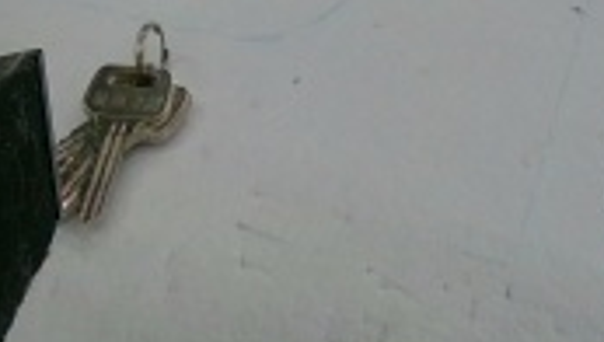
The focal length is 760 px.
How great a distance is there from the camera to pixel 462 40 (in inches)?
8.96

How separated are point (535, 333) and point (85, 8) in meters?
0.175

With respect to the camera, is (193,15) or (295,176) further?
(193,15)

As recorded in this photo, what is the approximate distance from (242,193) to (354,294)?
4.1cm

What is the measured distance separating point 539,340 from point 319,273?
0.164 feet

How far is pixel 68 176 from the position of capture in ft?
0.658

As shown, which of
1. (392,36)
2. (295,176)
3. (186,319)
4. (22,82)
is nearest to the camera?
(22,82)

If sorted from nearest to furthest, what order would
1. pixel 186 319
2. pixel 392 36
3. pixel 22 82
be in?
pixel 22 82
pixel 186 319
pixel 392 36

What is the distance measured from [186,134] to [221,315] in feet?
0.193

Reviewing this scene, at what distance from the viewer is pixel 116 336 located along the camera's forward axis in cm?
17.2

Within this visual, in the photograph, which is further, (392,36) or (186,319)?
(392,36)

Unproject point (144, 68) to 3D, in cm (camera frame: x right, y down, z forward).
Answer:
(-4.5, -3.0, 21.7)

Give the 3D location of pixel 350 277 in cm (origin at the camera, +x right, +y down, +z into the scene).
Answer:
(1.1, 2.5, 17.8)

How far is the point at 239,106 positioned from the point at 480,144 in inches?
2.65

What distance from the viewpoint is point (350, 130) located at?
0.680 feet

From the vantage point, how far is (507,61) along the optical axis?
0.220m

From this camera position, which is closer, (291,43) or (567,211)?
(567,211)

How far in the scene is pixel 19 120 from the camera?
9.6cm

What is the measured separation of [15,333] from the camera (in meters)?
0.175

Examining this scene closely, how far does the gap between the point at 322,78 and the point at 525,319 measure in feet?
0.296

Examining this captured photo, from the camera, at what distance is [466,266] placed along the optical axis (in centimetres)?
17.8

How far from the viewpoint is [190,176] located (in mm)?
201

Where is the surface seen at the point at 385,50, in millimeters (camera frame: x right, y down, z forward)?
(25, -36, 227)
